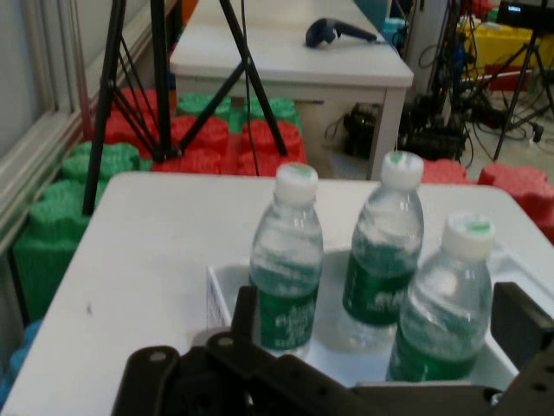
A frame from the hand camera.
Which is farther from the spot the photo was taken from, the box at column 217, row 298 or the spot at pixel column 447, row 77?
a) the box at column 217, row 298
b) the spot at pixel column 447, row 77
b)
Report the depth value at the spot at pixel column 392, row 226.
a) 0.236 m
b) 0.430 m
b)
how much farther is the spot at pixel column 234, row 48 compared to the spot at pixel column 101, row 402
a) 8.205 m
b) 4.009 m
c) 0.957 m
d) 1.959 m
c)
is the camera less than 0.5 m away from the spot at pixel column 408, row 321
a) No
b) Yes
b)
